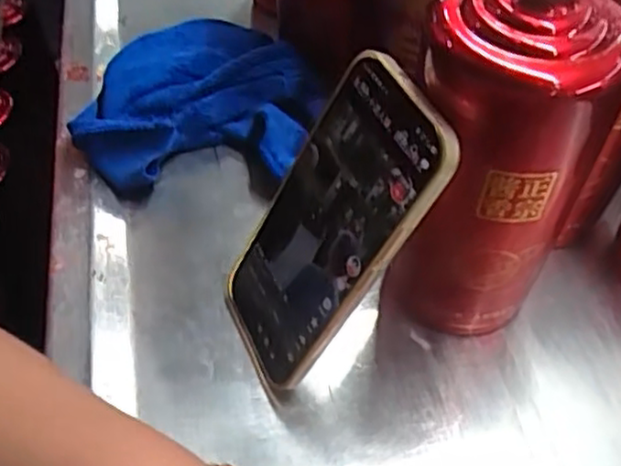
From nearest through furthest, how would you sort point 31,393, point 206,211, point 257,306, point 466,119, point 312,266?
point 31,393, point 466,119, point 312,266, point 257,306, point 206,211

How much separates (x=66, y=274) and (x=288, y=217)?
13.6cm

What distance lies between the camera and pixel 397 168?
28.6 cm

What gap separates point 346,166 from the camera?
1.015 ft

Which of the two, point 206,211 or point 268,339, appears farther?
point 206,211

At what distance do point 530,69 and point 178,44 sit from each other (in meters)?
0.278

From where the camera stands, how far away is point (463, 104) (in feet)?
0.922

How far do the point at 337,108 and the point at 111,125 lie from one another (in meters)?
0.173

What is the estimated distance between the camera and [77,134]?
1.420 ft

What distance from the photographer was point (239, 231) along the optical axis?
42.2 cm

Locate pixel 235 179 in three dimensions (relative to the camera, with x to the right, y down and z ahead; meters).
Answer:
(-0.047, -0.034, 0.448)

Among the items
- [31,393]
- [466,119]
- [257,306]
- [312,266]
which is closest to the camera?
[31,393]

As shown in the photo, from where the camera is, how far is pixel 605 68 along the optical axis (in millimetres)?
257

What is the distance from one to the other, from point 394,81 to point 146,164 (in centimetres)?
19.0

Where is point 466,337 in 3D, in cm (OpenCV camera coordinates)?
(8.4, 5.6, 38.1)

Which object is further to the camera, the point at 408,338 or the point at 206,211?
the point at 206,211

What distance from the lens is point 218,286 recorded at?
0.393 meters

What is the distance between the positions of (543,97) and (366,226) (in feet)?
0.292

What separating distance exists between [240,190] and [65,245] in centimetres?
10.8

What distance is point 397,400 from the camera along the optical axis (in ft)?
1.165

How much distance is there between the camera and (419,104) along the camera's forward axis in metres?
0.279

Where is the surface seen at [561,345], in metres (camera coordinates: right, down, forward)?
(0.133, 0.060, 0.373)

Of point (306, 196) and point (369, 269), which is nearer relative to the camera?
point (369, 269)
